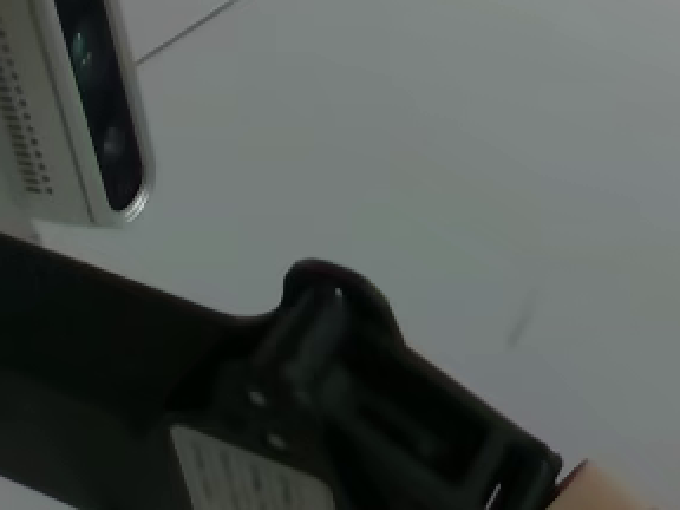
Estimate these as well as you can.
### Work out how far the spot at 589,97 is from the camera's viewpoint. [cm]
76.1

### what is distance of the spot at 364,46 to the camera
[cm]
74.8

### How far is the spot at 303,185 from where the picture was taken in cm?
74.2

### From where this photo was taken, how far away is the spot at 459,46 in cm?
75.3

